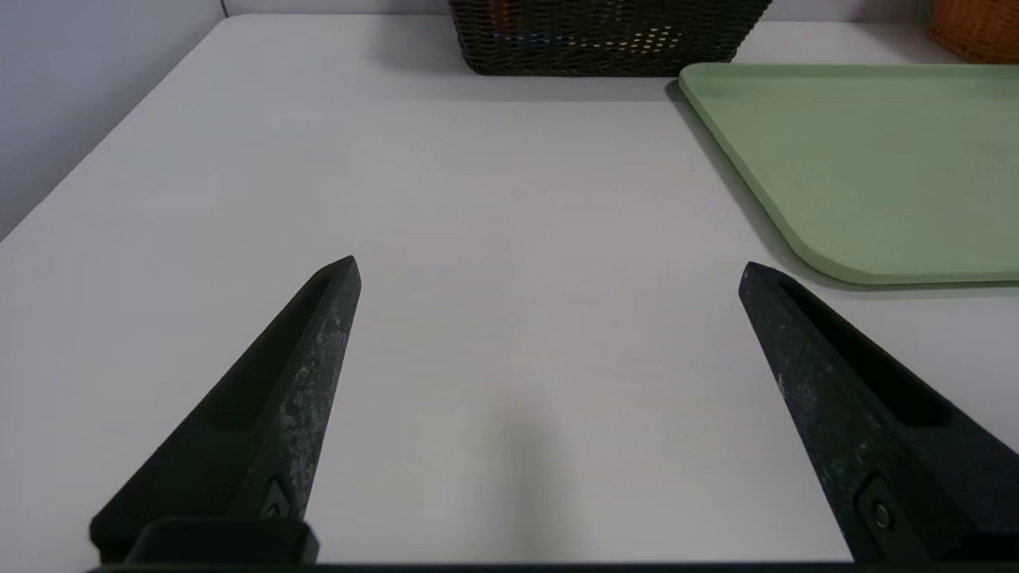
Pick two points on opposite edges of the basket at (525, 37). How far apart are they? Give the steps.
Real size ≈ 23.6 cm
Edges: (459, 38), (743, 38)
Apparent size = 743 - 459 = 284 px
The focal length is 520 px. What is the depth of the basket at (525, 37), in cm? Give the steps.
Distance = focal length × real size / apparent size = 520 × 23.6 / 284 = 43.2 cm
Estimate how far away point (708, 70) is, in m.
0.436
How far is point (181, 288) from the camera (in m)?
0.249
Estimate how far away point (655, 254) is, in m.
0.278
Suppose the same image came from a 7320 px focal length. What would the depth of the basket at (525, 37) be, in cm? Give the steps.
Distance = focal length × real size / apparent size = 7320 × 23.6 / 284 = 608.3 cm
